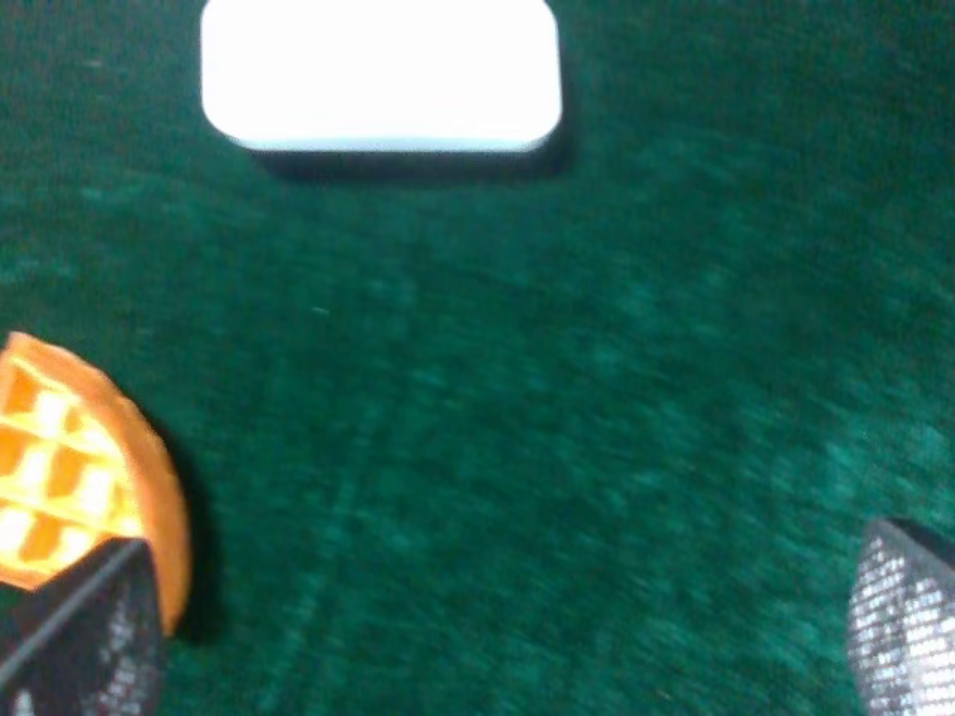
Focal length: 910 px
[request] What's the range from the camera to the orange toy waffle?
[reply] 318 millimeters
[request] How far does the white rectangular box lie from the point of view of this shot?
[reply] 346 millimeters
